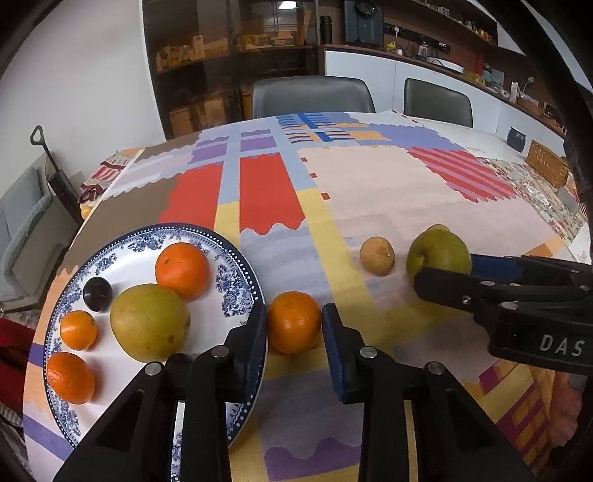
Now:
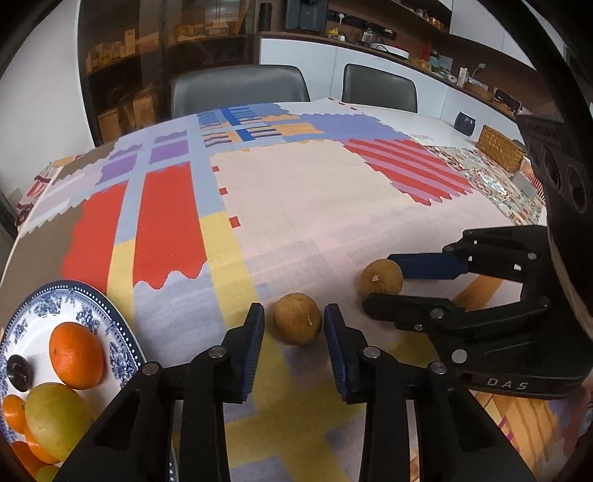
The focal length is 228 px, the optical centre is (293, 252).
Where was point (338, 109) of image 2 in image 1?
[402, 121]
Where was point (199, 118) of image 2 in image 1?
[279, 120]
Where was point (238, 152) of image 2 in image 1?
[320, 149]
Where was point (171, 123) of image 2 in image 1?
[253, 122]
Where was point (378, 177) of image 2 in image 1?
[436, 177]
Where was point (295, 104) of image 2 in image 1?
[363, 114]
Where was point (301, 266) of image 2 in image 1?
[377, 228]
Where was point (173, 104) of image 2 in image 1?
[252, 105]
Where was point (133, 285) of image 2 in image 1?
[239, 231]
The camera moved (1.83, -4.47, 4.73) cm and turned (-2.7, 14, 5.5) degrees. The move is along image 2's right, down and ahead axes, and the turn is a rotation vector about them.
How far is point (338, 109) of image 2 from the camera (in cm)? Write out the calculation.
Same point in image 1: (402, 121)
Lens distortion: too large to triangulate
Estimated depth ≈ 46.7 cm
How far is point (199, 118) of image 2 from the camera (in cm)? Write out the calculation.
Same point in image 1: (279, 120)
Lens distortion: too large to triangulate
Estimated depth ≈ 37.6 cm
